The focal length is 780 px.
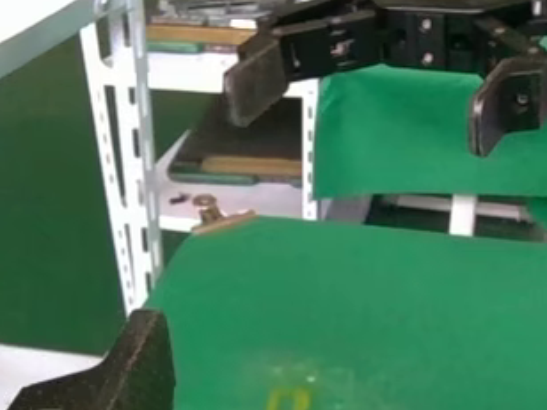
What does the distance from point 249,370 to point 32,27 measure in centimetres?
29.2

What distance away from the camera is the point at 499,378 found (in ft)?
1.967

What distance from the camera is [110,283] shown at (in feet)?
6.962

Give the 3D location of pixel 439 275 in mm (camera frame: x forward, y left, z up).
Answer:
(727, -160, -68)

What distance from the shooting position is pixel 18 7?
0.562m

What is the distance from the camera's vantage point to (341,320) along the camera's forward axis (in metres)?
0.670

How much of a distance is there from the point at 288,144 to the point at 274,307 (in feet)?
4.313

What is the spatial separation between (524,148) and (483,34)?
112.2 centimetres

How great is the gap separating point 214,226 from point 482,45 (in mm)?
506

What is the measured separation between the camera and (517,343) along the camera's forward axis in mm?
638

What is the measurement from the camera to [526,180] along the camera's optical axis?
1389mm

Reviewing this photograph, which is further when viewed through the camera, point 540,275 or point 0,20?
point 540,275

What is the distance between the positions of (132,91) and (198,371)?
239mm

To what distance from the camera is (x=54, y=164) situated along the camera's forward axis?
2728mm

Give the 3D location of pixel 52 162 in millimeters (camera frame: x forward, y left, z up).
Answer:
(2729, 734, 136)

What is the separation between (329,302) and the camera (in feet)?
2.277

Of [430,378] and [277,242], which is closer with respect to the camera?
[430,378]

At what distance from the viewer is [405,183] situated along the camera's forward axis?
4.611 feet

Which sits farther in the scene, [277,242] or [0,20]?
[277,242]

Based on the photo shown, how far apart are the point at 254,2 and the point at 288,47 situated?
1.684m

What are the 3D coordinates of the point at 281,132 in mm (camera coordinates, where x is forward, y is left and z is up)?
(2025, -27, 183)
